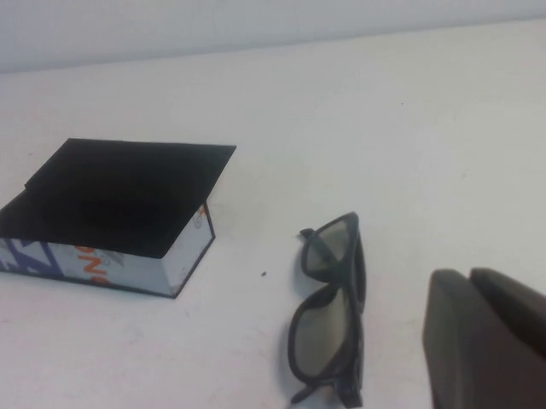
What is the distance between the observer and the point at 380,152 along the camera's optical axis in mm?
472

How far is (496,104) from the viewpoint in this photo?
1.705 ft

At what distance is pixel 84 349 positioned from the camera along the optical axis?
32.5 cm

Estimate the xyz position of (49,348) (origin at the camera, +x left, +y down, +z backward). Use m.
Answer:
(0.137, 0.088, -0.329)

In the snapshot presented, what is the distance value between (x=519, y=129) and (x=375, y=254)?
8.60 inches

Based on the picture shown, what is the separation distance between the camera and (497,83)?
1.820 feet

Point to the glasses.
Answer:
(328,310)

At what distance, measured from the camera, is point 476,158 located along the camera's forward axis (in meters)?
0.446

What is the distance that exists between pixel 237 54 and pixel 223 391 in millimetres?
546

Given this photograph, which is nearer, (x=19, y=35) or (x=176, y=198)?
(x=176, y=198)

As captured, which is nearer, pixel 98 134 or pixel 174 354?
pixel 174 354

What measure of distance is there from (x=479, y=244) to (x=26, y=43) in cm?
66.6

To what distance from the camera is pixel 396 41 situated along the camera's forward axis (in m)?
0.693

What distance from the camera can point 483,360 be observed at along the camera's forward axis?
0.078 metres

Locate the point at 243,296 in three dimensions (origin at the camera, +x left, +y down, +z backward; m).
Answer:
(0.015, 0.058, -0.345)

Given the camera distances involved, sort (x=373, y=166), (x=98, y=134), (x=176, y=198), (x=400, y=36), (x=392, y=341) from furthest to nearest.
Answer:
(x=400, y=36)
(x=98, y=134)
(x=373, y=166)
(x=176, y=198)
(x=392, y=341)

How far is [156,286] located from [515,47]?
0.534m

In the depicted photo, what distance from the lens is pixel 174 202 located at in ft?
1.228
